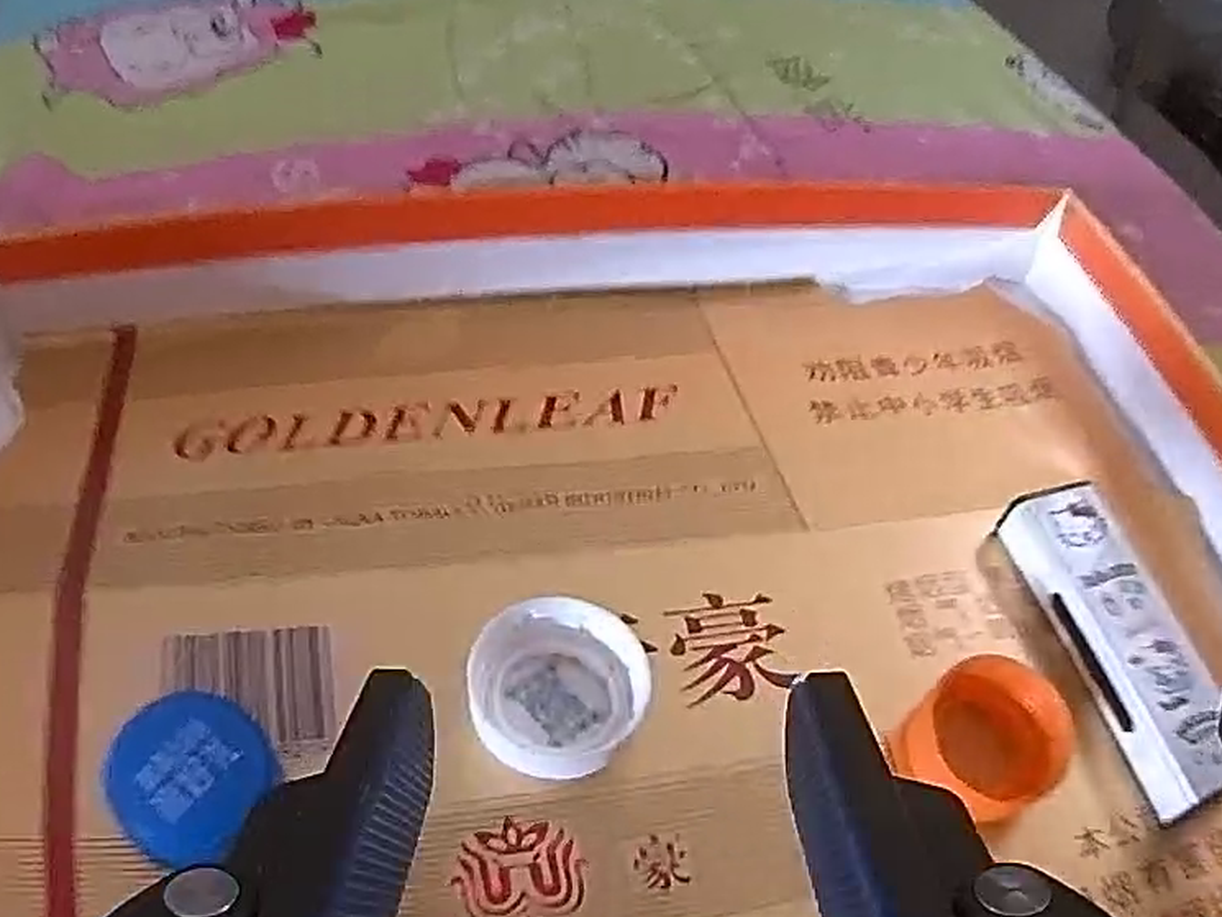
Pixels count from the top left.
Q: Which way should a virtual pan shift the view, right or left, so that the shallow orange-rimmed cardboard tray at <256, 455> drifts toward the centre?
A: left
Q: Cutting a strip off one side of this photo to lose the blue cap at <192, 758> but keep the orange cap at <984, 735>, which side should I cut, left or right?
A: left
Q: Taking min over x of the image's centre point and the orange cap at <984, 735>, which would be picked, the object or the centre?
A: the centre
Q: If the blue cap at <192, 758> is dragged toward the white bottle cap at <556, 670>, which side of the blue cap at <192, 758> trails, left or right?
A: left
